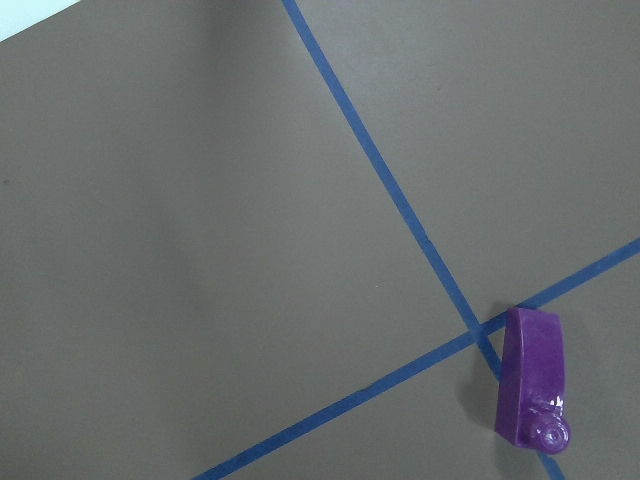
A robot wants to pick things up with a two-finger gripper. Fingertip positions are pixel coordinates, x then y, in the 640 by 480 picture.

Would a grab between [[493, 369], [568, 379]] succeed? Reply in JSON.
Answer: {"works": true}

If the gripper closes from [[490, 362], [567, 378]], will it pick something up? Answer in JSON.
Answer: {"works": true}

